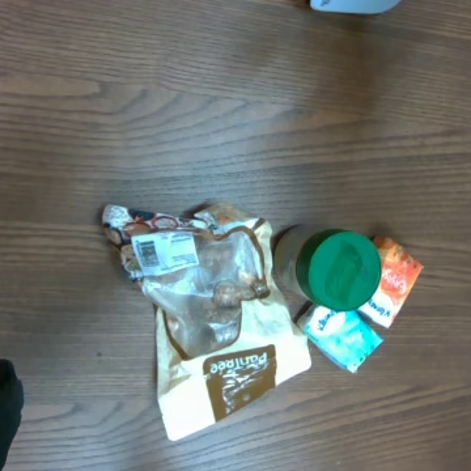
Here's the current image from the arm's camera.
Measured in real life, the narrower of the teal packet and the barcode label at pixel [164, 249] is the barcode label.
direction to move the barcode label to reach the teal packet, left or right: right
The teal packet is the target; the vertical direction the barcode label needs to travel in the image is down.
